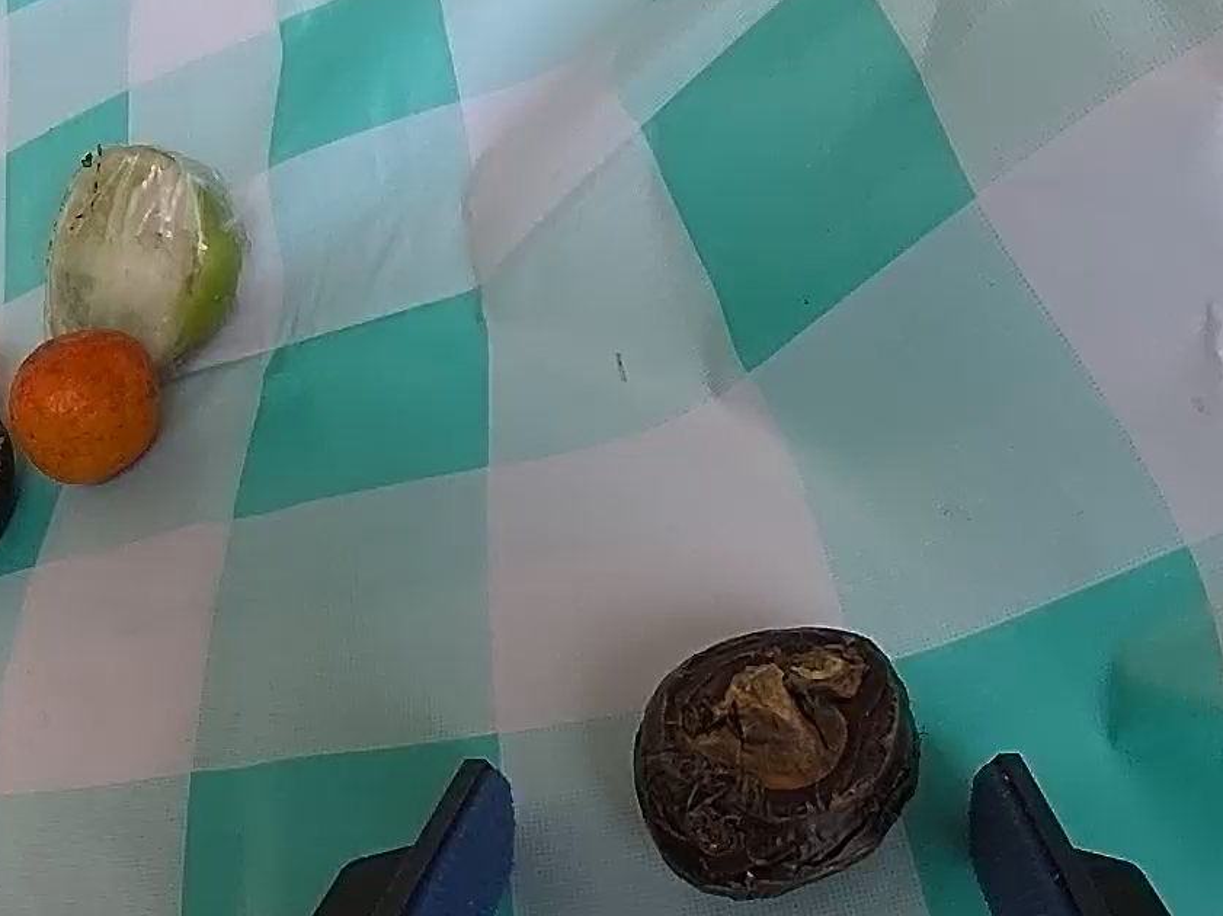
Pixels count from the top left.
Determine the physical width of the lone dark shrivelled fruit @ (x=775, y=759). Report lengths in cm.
3.8

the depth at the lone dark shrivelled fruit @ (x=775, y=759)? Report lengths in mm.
110

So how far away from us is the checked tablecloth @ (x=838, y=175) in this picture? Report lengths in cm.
13.2

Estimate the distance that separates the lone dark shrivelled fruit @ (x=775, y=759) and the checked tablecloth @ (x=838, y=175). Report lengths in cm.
8.9

